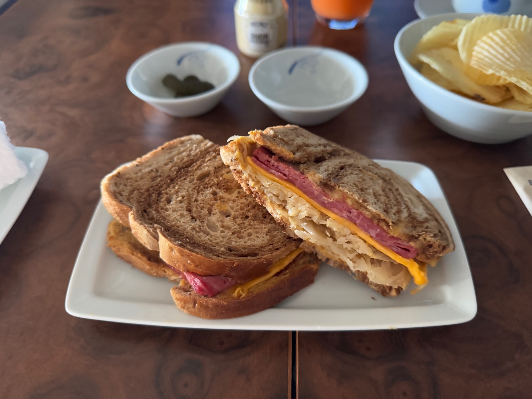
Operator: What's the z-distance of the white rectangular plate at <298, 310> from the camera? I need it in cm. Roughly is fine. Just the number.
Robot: 25
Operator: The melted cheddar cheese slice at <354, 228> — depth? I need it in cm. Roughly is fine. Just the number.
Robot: 27
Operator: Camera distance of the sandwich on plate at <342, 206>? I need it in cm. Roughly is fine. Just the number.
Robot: 27
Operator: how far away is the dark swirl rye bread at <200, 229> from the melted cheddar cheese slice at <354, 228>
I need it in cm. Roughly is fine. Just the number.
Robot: 9
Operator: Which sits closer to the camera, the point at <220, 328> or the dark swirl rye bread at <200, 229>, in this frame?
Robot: point at <220, 328>
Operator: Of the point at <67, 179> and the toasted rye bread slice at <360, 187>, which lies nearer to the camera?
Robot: toasted rye bread slice at <360, 187>
